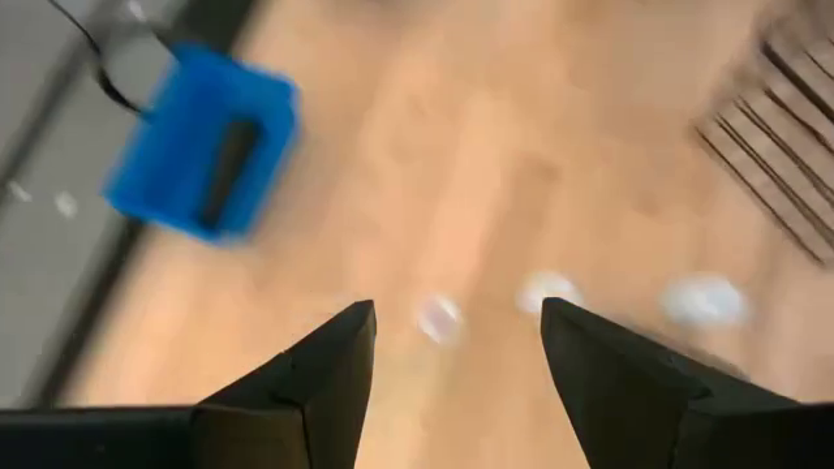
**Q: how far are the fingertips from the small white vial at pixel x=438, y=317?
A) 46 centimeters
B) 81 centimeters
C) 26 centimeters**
C

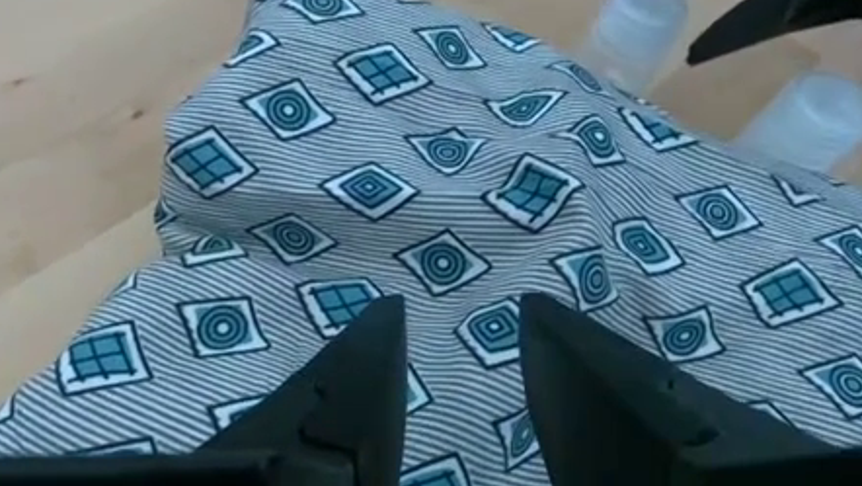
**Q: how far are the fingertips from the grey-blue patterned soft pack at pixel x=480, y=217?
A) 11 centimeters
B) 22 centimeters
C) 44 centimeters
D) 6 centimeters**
D

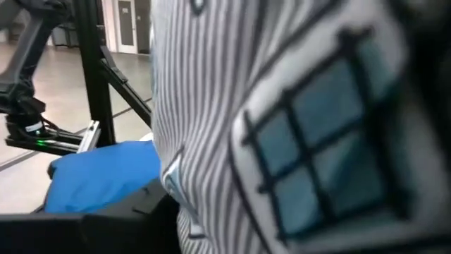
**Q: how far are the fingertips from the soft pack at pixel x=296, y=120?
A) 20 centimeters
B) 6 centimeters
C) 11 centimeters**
B

